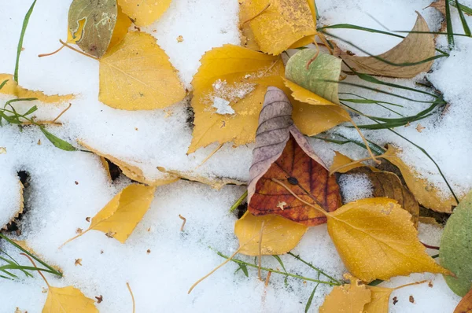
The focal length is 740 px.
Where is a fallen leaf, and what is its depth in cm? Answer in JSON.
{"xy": [287, 167], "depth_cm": 31.0}
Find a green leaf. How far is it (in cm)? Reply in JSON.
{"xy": [315, 72], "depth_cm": 29.7}
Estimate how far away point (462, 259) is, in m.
0.301
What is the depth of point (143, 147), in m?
0.317
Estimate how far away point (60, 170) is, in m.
0.320
